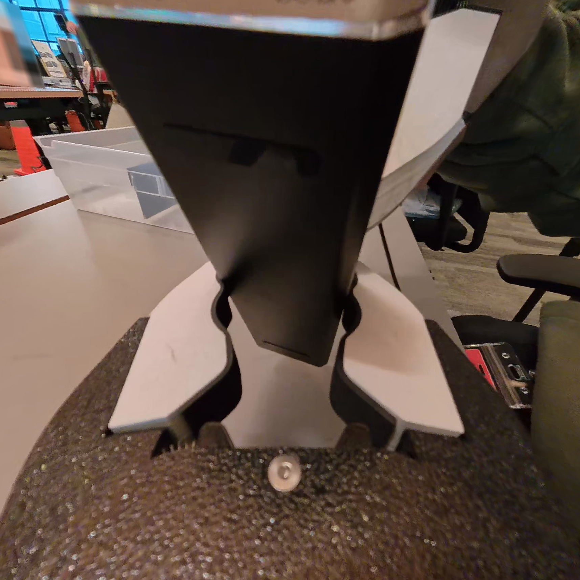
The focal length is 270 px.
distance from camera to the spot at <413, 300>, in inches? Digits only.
11.9

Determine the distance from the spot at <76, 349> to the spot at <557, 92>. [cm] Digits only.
36.7

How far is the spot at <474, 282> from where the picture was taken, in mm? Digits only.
1672

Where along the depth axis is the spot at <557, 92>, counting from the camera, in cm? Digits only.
15.8

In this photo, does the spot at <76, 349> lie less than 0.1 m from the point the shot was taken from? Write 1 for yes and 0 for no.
0

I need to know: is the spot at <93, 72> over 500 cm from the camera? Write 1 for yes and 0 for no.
0

